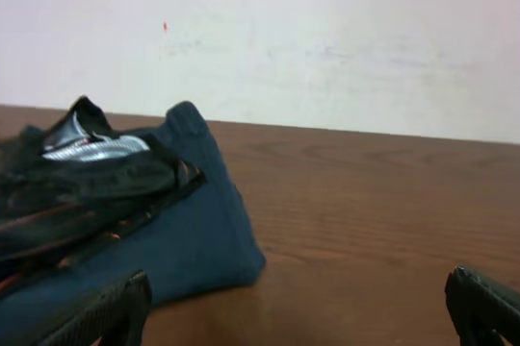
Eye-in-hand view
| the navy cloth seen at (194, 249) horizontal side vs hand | Left. |
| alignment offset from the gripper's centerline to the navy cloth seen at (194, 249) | Left: 0.086 m; down: 0.095 m. |
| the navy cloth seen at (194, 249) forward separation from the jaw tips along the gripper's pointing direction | 0.129 m. |
